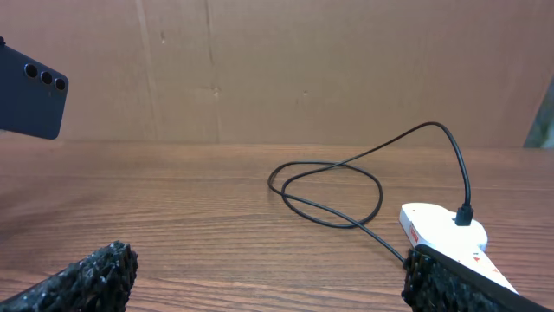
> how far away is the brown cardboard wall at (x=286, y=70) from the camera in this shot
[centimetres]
about 57.2 cm
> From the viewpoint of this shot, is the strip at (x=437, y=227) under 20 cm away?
no
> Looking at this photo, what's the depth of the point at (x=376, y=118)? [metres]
about 0.598 m
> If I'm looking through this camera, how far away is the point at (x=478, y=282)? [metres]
about 0.067 m
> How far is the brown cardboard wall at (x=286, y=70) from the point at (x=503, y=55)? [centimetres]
about 41.3 cm
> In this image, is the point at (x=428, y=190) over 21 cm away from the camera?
yes
